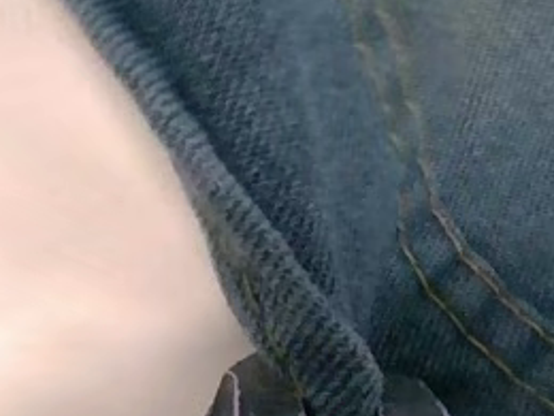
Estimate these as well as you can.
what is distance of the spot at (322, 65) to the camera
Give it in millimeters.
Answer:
99mm
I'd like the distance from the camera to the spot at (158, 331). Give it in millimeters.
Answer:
99mm
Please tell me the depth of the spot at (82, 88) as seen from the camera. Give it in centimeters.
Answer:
9.9cm
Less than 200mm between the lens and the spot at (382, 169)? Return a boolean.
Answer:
True
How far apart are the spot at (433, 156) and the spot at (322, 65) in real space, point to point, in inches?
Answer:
0.7in
